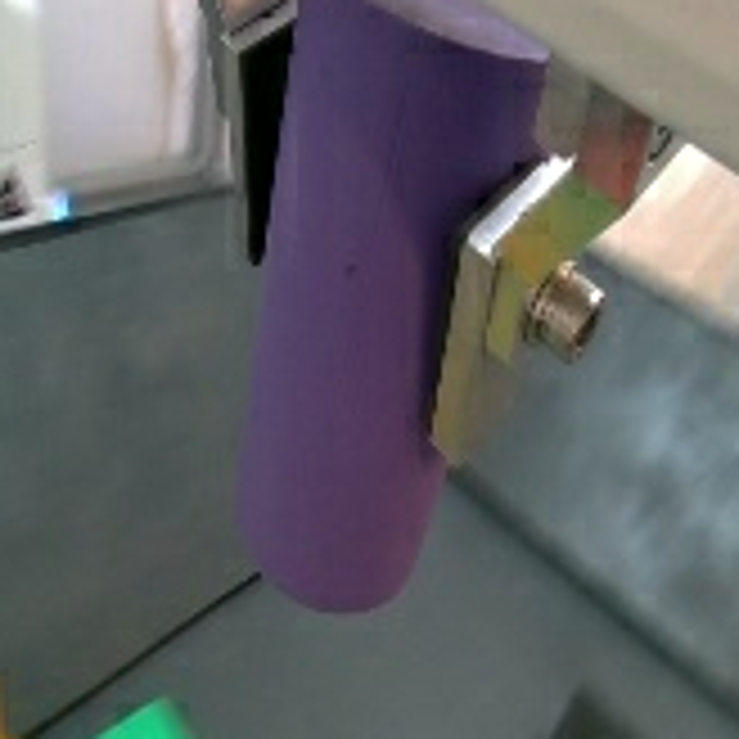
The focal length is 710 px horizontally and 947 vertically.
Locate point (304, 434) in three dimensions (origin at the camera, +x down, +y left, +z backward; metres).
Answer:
(0.009, 0.012, -0.128)

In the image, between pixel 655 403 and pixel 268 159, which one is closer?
pixel 268 159

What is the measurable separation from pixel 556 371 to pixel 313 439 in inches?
21.67

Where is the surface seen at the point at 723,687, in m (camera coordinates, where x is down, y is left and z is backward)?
(0.180, -0.266, -0.533)

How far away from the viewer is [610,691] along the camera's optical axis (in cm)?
51.8

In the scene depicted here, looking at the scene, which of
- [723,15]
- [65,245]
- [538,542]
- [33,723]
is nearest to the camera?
[723,15]

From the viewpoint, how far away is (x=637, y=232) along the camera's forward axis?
2.369 ft

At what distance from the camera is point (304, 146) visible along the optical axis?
11.3 cm

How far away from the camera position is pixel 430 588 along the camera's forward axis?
549 millimetres

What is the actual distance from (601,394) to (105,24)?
2.492ft

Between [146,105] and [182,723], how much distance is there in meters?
0.824

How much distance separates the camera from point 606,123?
0.099 metres

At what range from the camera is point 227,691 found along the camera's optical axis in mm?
437

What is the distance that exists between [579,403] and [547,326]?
0.546 meters

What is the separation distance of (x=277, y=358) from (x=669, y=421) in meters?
0.550

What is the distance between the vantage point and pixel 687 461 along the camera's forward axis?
1.942 ft

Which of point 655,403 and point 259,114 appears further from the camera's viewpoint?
point 655,403

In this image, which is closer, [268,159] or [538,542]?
[268,159]

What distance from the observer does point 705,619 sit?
1.803 ft

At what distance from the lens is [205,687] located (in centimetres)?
43.6

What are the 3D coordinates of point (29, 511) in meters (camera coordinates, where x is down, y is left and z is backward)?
(0.062, 0.201, -0.398)

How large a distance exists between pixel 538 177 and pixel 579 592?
0.520 m

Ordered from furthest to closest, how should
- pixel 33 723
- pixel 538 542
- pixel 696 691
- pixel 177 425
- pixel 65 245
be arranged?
1. pixel 538 542
2. pixel 696 691
3. pixel 177 425
4. pixel 65 245
5. pixel 33 723
